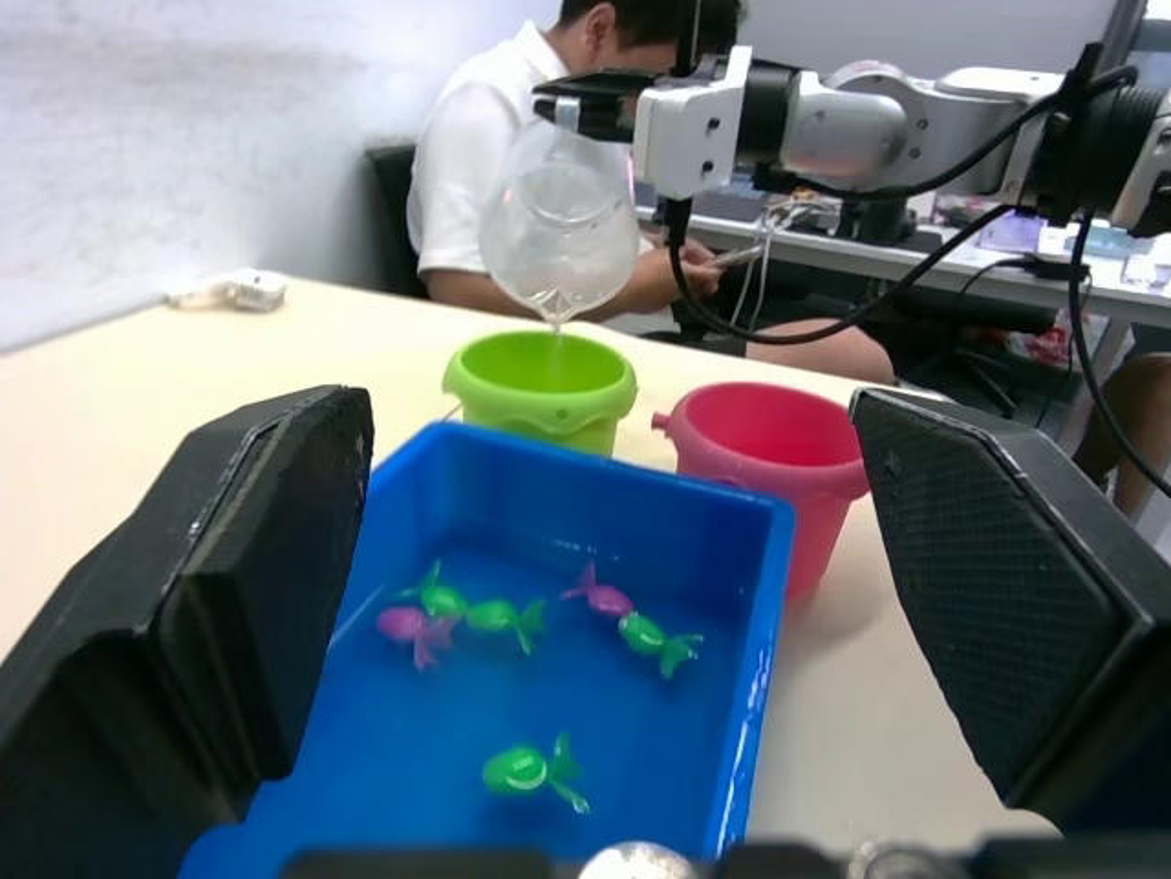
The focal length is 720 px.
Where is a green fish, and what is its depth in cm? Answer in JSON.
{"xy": [518, 773], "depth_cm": 24.5}
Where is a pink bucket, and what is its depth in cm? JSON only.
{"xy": [758, 438], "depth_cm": 39.0}
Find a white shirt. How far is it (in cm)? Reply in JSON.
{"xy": [482, 110], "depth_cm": 86.6}
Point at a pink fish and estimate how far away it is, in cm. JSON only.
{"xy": [608, 603], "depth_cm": 34.1}
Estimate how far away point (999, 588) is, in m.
0.07
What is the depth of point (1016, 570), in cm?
6.6
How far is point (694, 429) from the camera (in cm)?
35.4
